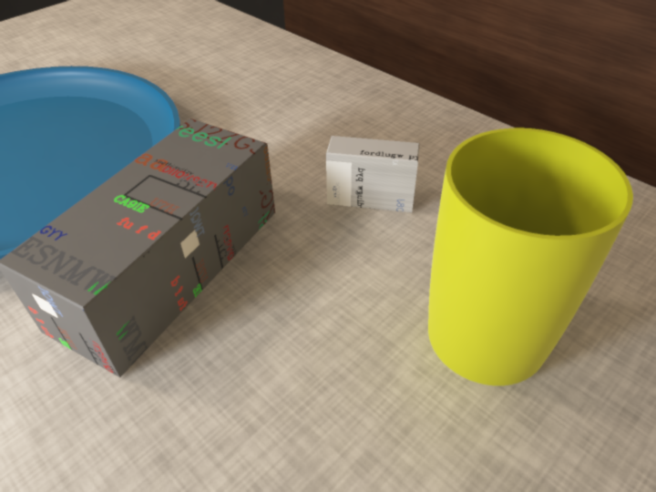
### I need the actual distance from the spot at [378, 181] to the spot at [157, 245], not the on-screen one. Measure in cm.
14.5

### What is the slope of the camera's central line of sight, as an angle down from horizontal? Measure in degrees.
45

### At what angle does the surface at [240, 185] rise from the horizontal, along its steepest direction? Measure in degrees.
90

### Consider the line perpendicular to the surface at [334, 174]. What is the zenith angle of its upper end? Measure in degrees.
90

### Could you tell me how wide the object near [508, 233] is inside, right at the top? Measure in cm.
6.6

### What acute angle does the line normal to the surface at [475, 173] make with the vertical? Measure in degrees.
89

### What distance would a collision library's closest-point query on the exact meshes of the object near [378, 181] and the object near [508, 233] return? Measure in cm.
6.7

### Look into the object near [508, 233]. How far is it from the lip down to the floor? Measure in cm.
9.6

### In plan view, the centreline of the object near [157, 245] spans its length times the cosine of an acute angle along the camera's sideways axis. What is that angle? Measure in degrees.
61

